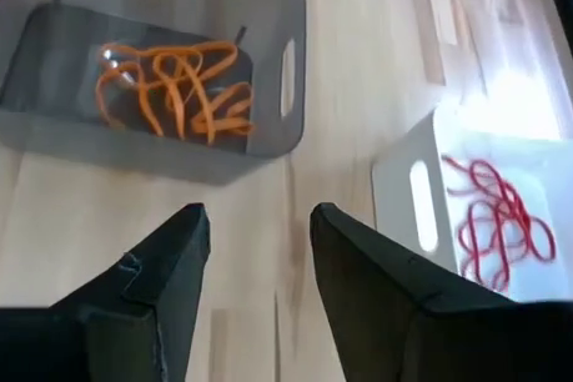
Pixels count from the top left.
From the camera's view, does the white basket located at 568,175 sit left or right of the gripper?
Right

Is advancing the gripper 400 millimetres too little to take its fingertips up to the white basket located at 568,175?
No

